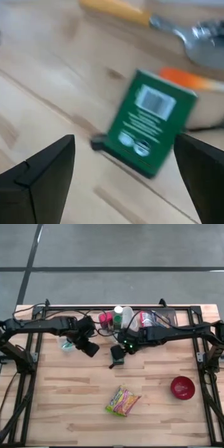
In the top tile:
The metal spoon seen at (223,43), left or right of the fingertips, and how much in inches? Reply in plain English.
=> Maybe 3.2 inches to the right.
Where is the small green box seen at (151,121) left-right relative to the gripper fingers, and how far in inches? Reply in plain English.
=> Close to 1.0 inches to the right.
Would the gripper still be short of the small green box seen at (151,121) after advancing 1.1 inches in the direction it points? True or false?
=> true
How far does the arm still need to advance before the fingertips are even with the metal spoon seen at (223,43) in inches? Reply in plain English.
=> Still 2.9 inches.
